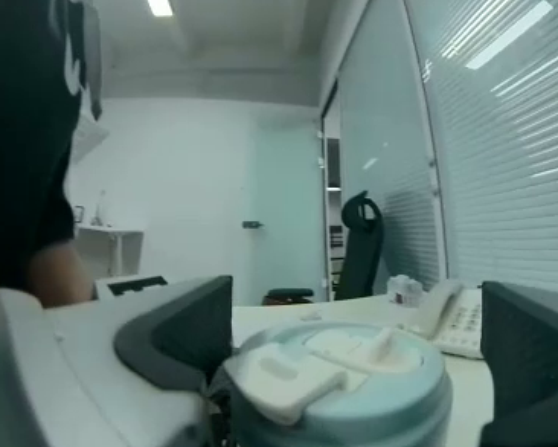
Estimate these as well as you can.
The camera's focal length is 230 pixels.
From the camera's viewpoint, is point [369, 211] closer in than point [194, 17]?
Yep
depth check: point [215, 243] beyond point [455, 376]?
Yep
what is distance of point [240, 243] to the camera
(in centimeters) Roughly is fine. Just the number.
263
Give the depth of point [308, 315] relative to the camera. (in centimeters) Roughly is fine. Just the number.
62
Where along the depth axis is point [426, 58], counting from the camera in centimeters? Roughly is fine. Just the number.
56
